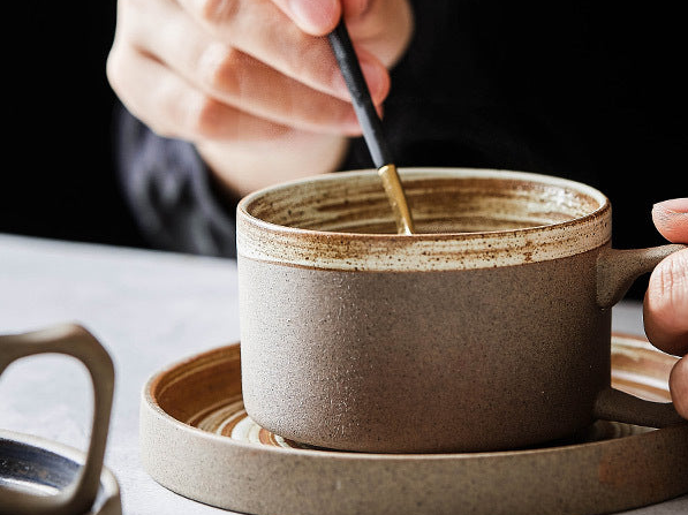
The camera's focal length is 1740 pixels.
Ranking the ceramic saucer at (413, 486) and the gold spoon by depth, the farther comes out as the gold spoon.
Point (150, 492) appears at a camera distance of 42.0 cm.
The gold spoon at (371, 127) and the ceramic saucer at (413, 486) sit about 13.1 cm from each other.
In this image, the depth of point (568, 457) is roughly 39.6 cm.
